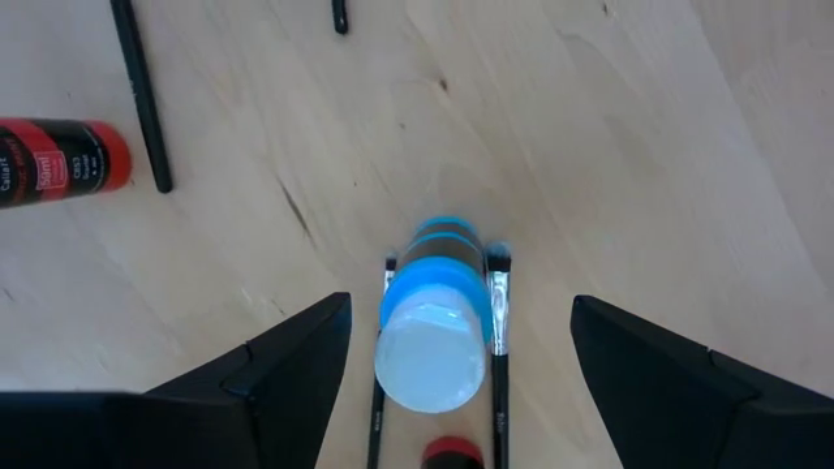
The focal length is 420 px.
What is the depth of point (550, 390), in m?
0.208
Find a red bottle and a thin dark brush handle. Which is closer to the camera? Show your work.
Red bottle: at (65, 156), depth ≈ 16.5 cm
Thin dark brush handle: at (499, 358), depth ≈ 20.0 cm
Compare the depths: 16.5 < 20.0
Closer: red bottle
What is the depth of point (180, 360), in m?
0.224
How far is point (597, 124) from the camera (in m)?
0.178
